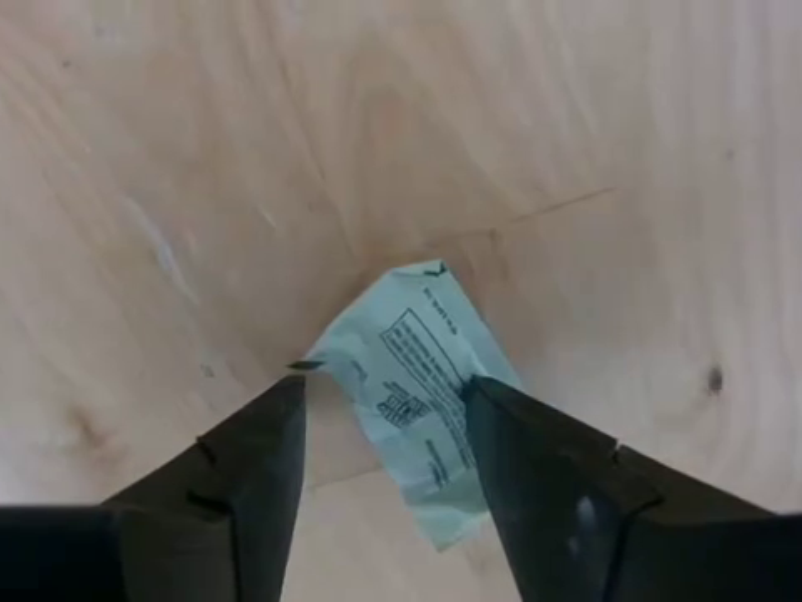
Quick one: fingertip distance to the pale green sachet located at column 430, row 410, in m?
0.009 metres.
